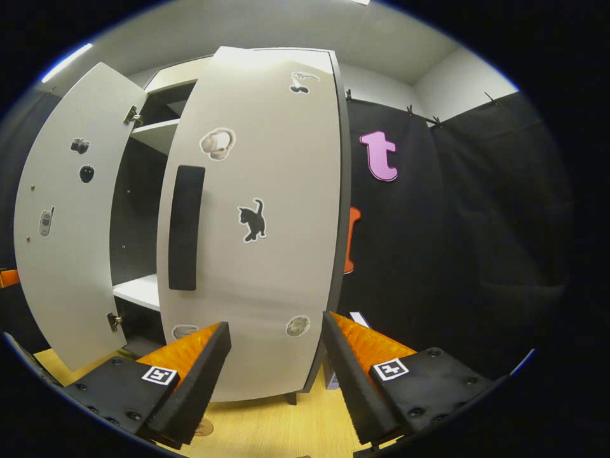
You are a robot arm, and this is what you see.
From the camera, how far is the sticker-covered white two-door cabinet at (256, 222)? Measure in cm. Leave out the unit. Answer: 31.7
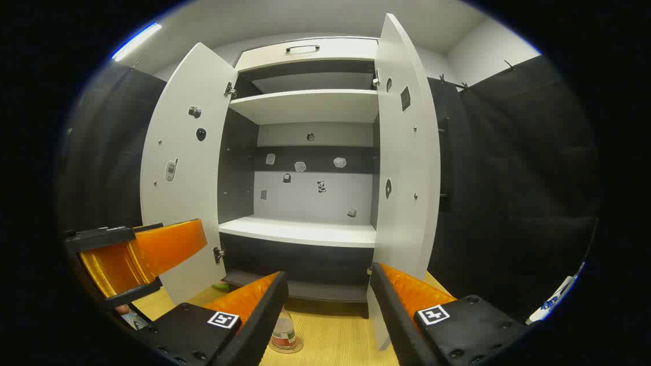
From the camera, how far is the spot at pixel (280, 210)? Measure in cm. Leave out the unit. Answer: 81.4
